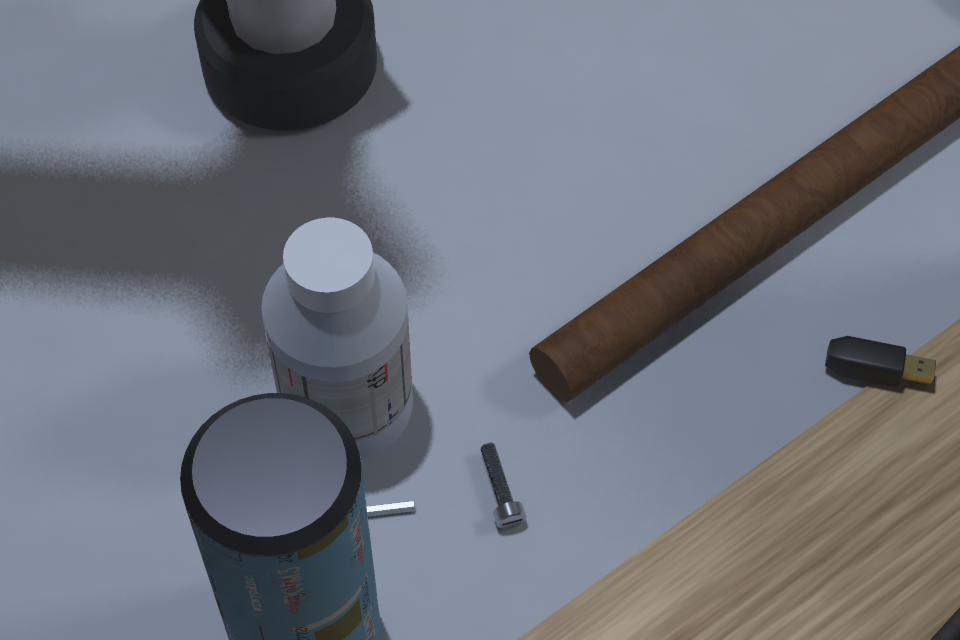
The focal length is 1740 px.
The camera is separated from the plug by 66.4 cm.
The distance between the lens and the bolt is 63.5 cm.
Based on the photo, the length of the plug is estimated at 4.1 cm.
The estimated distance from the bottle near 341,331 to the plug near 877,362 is 21.3 cm.
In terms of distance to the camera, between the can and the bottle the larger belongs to the bottle.
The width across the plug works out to 1.6 cm.
